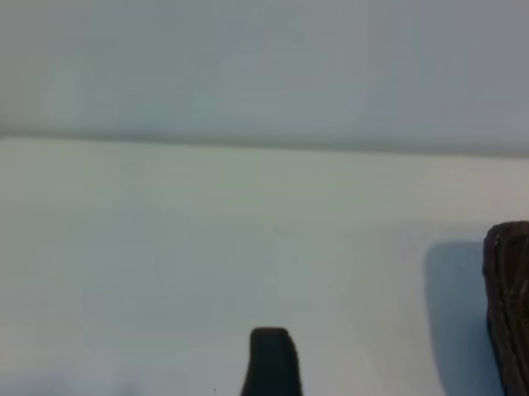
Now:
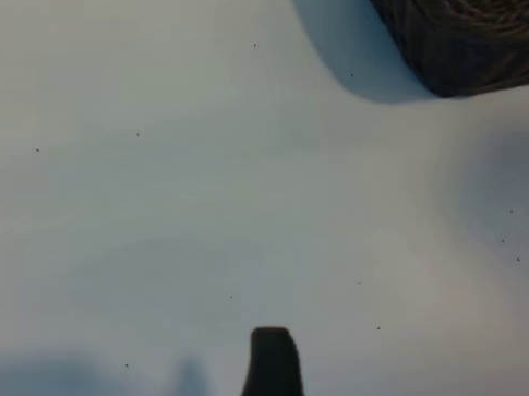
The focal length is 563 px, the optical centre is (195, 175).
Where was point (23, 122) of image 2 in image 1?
[191, 358]
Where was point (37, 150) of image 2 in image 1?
[196, 383]
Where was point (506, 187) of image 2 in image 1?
out of view
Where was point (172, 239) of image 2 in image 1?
out of view
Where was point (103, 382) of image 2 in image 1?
out of view
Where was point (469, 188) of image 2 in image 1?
out of view
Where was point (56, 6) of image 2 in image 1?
[231, 266]
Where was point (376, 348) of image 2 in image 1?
out of view
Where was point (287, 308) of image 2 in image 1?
out of view
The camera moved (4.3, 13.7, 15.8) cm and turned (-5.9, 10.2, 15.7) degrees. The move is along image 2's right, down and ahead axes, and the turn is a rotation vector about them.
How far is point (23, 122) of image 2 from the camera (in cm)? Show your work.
Match in image 1: (191, 358)
Lens distortion: small
Corrected for the turn = (191, 358) rotated by (5.9, -10.2, -15.7) degrees = (134, 306)
Parallax in y = 306 - 122 = 184 px
Pixels from centre = 306 - 175 = 131 px
Depth = (focal length * move down - pixels from centre * move ahead) / parallax = (563 * 13.7 - 131 * 15.8) / 184 = (7713.1 - 2069.8) / 184 = 5643.3 / 184 = 30.7 cm
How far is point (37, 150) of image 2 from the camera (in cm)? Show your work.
Match in image 1: (196, 383)
Lens distortion: small
Corrected for the turn = (196, 383) rotated by (5.9, -10.2, -15.7) degrees = (145, 327)
Parallax in y = 327 - 150 = 177 px
Pixels from centre = 327 - 175 = 152 px
Depth = (focal length * move down - pixels from centre * move ahead) / parallax = (563 * 13.7 - 152 * 15.8) / 177 = (7713.1 - 2401.6) / 177 = 5311.5 / 177 = 30.0 cm
